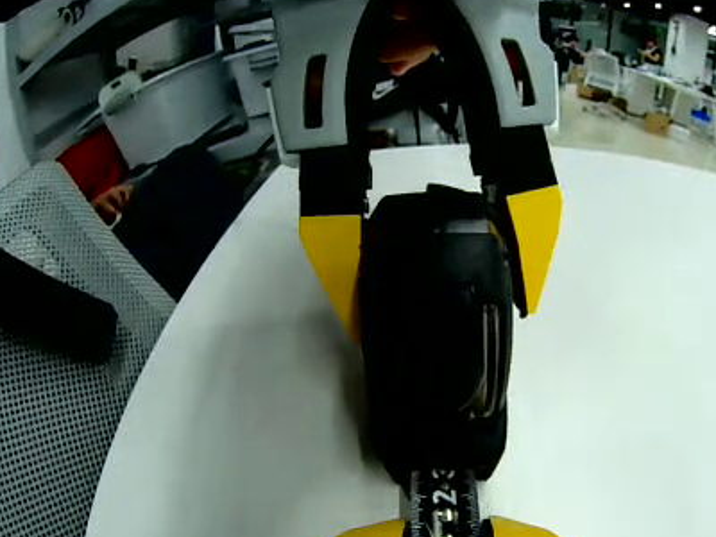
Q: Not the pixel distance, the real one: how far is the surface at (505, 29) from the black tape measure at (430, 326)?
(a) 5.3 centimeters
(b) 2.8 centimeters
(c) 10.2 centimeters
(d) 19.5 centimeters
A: (c) 10.2 centimeters
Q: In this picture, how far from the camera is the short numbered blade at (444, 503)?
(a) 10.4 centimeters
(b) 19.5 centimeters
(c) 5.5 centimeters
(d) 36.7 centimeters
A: (a) 10.4 centimeters
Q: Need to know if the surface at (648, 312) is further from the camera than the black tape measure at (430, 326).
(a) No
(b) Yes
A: (b) Yes
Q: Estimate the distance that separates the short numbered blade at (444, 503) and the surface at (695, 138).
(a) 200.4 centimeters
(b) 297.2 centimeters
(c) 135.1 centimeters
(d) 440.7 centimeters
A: (d) 440.7 centimeters
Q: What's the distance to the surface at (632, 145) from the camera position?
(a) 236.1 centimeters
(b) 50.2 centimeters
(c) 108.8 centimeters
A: (a) 236.1 centimeters
